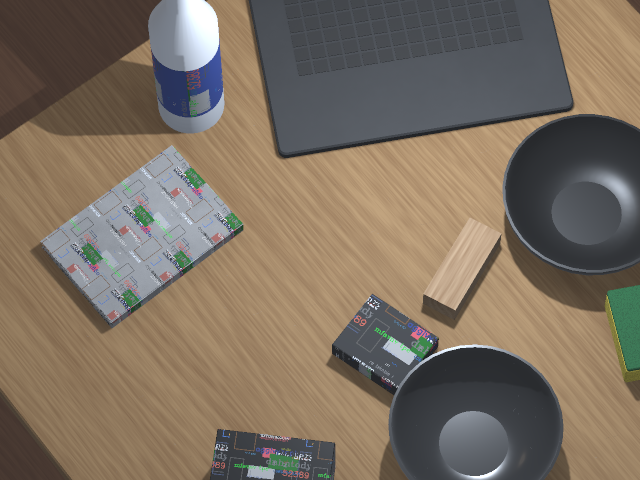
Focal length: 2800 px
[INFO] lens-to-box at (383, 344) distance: 3.06 m.
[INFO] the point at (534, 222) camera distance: 3.14 m.
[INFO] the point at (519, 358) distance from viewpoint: 3.02 m.
